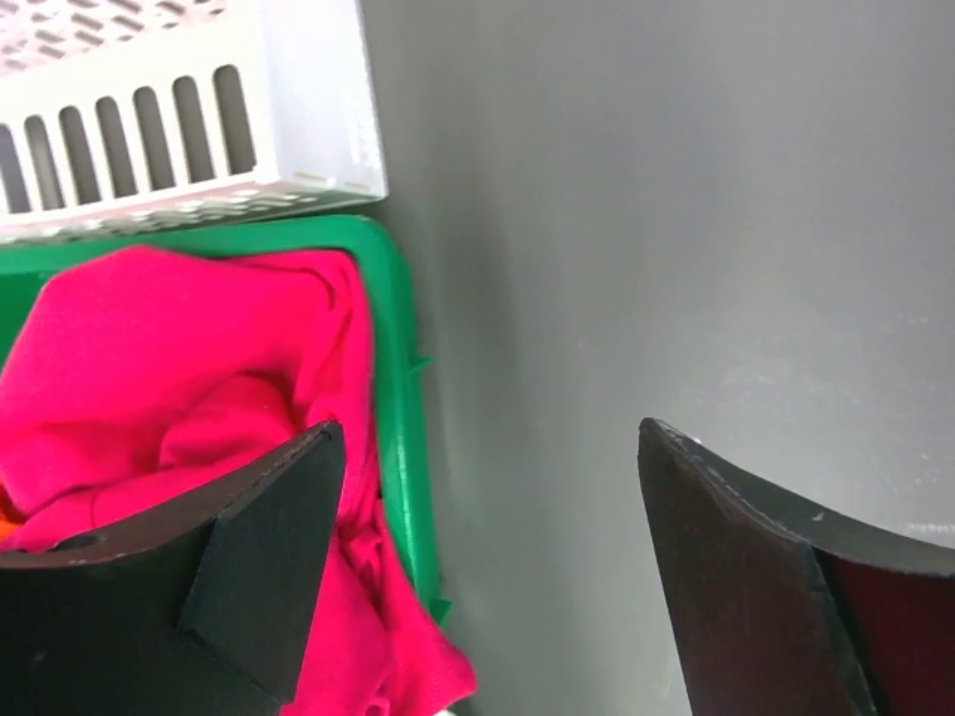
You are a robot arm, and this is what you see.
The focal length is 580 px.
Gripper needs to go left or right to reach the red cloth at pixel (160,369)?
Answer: left
